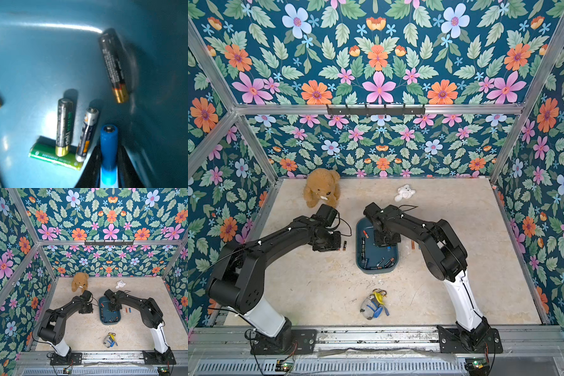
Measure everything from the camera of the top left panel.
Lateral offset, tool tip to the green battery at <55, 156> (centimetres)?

Something like 4.0 centimetres left.

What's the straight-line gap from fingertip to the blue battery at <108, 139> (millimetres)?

Approximately 27 millimetres.

